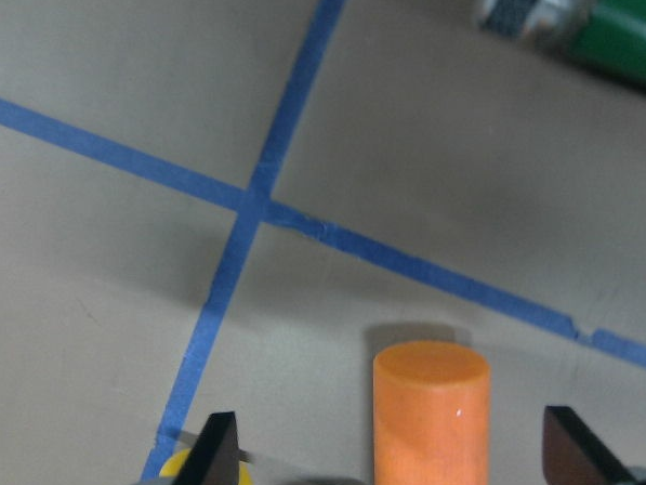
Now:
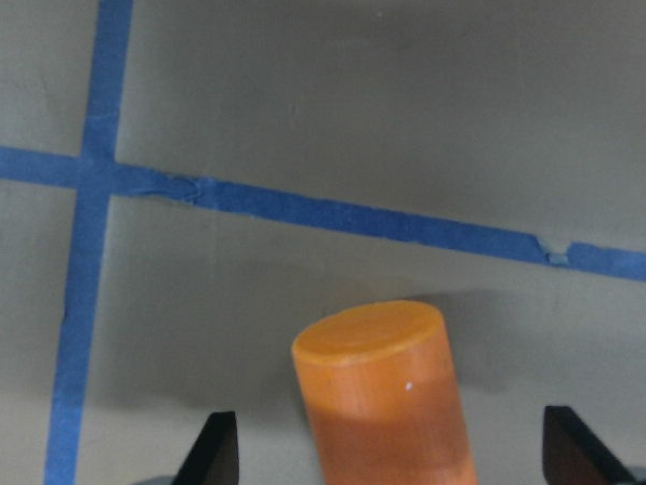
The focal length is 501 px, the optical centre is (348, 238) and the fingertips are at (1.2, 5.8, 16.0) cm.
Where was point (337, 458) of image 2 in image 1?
[393, 450]
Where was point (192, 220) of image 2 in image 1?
[315, 251]
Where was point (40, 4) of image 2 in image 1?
[245, 76]
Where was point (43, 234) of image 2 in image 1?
[207, 238]
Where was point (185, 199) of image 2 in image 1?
[314, 235]
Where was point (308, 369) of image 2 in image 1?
[384, 380]
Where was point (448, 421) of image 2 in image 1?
[480, 443]
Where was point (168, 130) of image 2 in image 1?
[313, 184]
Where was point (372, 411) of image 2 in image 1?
[427, 424]
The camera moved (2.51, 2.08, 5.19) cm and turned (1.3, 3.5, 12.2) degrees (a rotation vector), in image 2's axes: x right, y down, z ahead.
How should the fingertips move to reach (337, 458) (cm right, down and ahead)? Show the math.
Same point in image 1: (393, 450)
Lens distortion: small
Without the rotation = (393, 450) rotated by (-1.3, -3.5, -12.2) degrees = (408, 451)
Shift in x = 408 - 337 = 71 px
Pixels from centre = 408 - 348 = 60 px
Depth = (focal length * move right - pixels from centre * move ahead) / shift = (501 * 2.51 - 60 * 5.19) / 71 = (1257.51 - 311.4) / 71 = 946.11 / 71 = 13.3 cm
Right of the camera = (x - centre x) * depth / focal length = (337 - 348) * 13.3 / 501 = -0.3 cm
Down from the camera = (y - centre y) * depth / focal length = (458 - 238) * 13.3 / 501 = 5.8 cm
Offset = (right, down, depth) - fingertips = (-0.3, 5.8, 13.3) - (1.2, 5.8, 16.0) = (-1.5, 0.0, -2.7) cm
Between the fingers? maybe
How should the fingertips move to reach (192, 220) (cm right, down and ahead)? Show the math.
Same point in image 1: (315, 251)
Lens distortion: small
Without the rotation = (315, 251) rotated by (-1.3, -3.5, -12.2) degrees = (289, 272)
Shift in x = 289 - 192 = 97 px
Pixels from centre = 289 - 348 = -59 px
Depth = (focal length * move right - pixels from centre * move ahead) / shift = (501 * 2.51 - (-59) * 5.19) / 97 = (1257.51 - (-306.21)) / 97 = 1563.72 / 97 = 16.1 cm
Right of the camera = (x - centre x) * depth / focal length = (192 - 348) * 16.1 / 501 = -5.0 cm
Down from the camera = (y - centre y) * depth / focal length = (220 - 238) * 16.1 / 501 = -0.6 cm
Offset = (right, down, depth) - fingertips = (-5.0, -0.6, 16.1) - (1.2, 5.8, 16.0) = (-6.2, -6.4, 0.1) cm
Between the fingers? no
